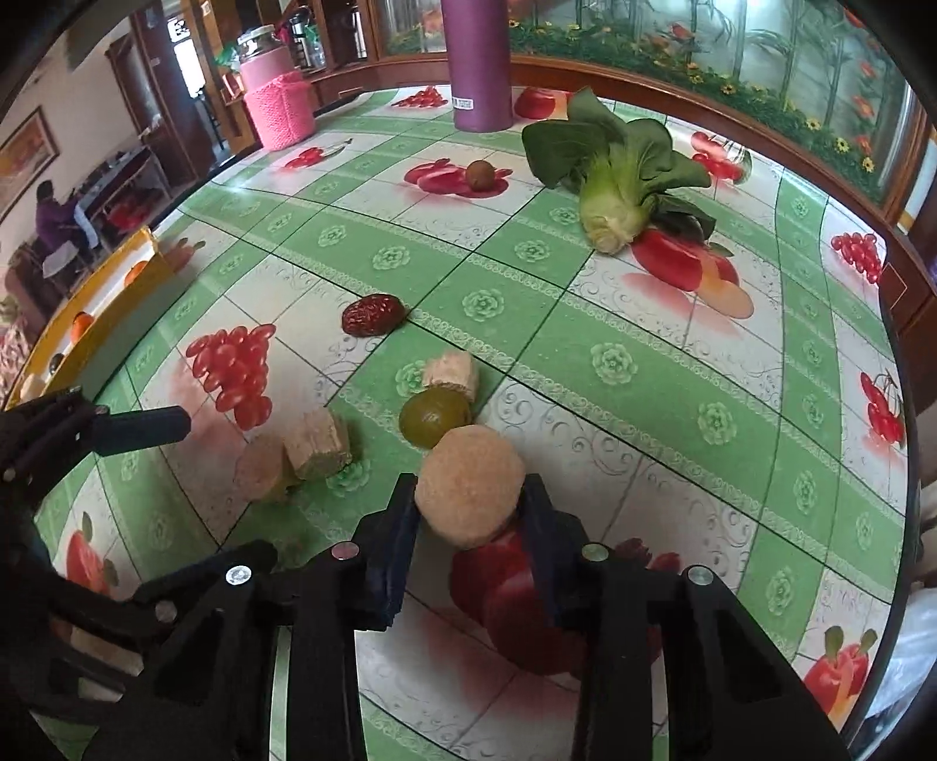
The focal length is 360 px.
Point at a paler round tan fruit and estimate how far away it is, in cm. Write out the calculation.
Position in the image: (469, 482)
Edge pixels: (436, 531), (504, 438)
Span in the image = √((504 - 436)² + (531 - 438)²) = 115 px
True span ≈ 3.6 cm
Depth = focal length × true span / span in the image = 360 × 3.6 / 115 = 11.3 cm
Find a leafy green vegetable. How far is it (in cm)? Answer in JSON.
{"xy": [622, 167], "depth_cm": 16.7}
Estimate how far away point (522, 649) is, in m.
0.099
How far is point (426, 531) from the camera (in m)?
0.123
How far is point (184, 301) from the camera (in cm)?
20.3
